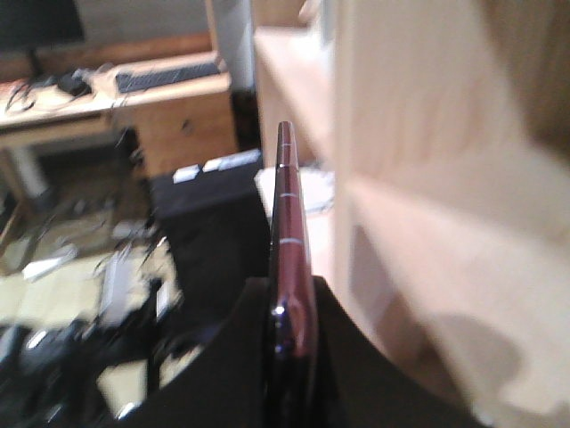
> In this picture, how far from the camera is the dark keyboard at 165,79?
164.4 centimetres
> In this picture, how far from the camera is the surface at 142,414?
5.9 centimetres
> In this picture, how far from the camera is the surface at 439,262?
36.9 centimetres
> In this picture, how far from the camera is the surface at 264,20?
92.4 centimetres
